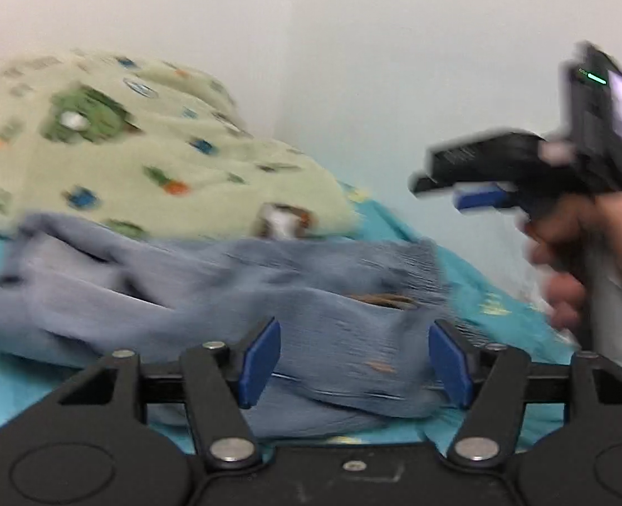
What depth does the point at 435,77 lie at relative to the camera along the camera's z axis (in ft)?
2.389

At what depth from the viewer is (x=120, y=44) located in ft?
3.295

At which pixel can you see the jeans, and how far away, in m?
[246,293], 0.323 m

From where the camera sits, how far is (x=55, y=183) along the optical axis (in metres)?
0.581

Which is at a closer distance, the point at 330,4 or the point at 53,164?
the point at 53,164

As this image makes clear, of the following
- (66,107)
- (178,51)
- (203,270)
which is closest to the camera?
(203,270)

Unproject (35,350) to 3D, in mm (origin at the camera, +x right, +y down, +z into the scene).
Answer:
(-256, 92, 314)

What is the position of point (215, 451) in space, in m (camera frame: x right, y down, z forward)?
(-0.016, 0.033, 0.062)

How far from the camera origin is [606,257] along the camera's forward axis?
7.72 inches

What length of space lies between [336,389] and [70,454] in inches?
12.59

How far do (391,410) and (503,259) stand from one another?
1.373 ft

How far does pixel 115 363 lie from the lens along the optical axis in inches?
3.63

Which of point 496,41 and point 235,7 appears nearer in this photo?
point 496,41

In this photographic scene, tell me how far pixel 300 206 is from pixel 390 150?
1.024 ft

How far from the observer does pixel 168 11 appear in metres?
1.026

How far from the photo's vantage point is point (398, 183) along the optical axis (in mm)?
869

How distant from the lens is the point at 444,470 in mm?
55

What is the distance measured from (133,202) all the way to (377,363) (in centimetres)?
46.0
